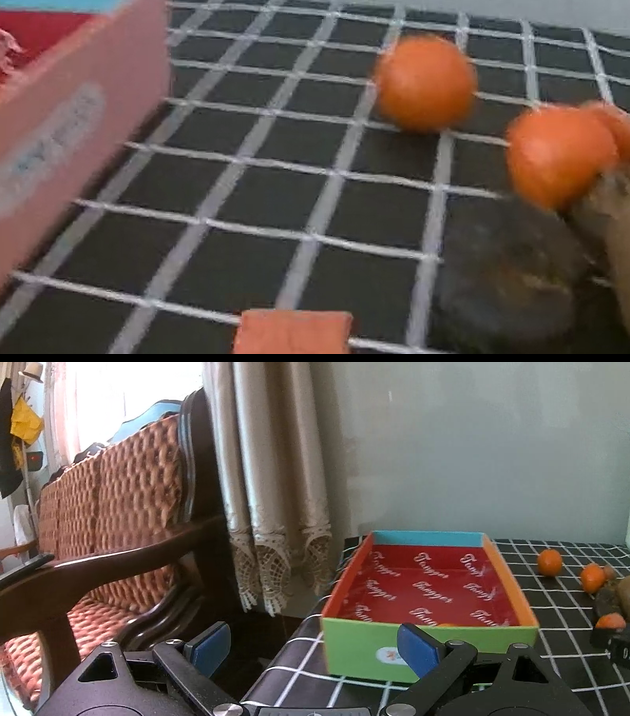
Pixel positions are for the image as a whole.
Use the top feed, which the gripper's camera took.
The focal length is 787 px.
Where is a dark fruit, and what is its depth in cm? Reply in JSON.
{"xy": [509, 284], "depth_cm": 19.6}
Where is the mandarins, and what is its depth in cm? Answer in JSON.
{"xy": [423, 84], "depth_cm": 30.6}
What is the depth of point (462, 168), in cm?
29.7
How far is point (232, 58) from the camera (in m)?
0.396
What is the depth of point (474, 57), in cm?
40.6
